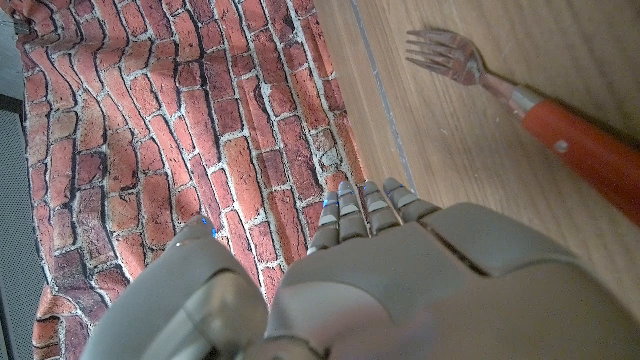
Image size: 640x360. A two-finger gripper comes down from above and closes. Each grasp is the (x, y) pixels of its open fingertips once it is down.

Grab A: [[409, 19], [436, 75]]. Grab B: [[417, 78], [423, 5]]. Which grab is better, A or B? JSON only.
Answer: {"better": "B", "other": "slips"}

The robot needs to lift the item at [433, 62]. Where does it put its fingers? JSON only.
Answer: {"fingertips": [[418, 81], [426, 3]]}

